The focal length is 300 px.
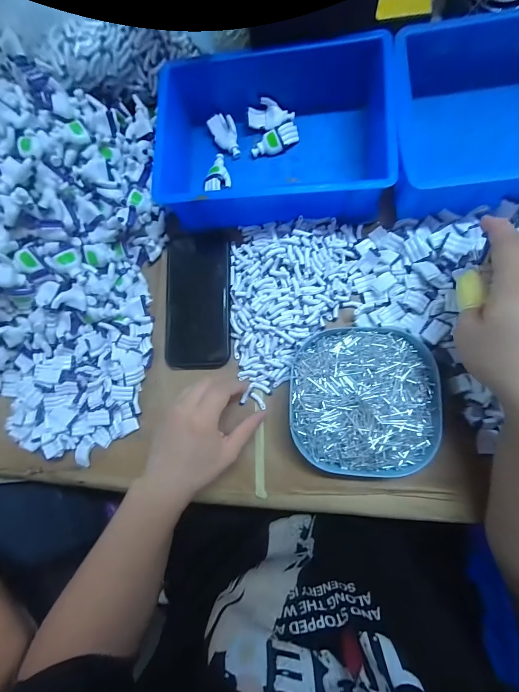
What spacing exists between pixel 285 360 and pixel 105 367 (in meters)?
0.218

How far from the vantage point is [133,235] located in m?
0.385

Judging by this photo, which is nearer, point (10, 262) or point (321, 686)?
point (321, 686)

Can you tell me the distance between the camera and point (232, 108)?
1.248 feet

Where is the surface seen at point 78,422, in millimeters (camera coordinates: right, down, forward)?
(-215, 91, 360)

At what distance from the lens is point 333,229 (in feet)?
1.140

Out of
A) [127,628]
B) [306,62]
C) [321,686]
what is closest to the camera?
[321,686]

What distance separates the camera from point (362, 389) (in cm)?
29.3

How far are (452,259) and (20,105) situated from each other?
0.477 metres

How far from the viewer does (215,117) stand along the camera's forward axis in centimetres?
38.6

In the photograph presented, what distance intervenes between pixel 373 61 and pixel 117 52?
11.24 inches

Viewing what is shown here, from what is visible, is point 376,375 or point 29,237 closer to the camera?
point 376,375

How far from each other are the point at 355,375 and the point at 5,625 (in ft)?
1.340

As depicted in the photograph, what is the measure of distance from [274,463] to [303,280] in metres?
0.202

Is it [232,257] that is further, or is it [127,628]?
[232,257]

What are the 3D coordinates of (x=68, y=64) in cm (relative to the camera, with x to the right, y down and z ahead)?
(-21.1, -30.9, 33.3)

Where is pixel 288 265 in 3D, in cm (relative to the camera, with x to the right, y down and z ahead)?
(3.3, -8.9, 33.6)

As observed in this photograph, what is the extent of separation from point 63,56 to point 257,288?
0.330 meters

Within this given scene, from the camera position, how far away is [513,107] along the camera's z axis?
34.8cm

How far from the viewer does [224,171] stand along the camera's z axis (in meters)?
0.376

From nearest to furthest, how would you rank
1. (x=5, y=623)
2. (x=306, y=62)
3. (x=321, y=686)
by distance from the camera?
(x=321, y=686)
(x=5, y=623)
(x=306, y=62)

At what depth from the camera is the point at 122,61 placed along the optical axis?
1.159 ft

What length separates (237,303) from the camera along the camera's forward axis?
0.350 meters
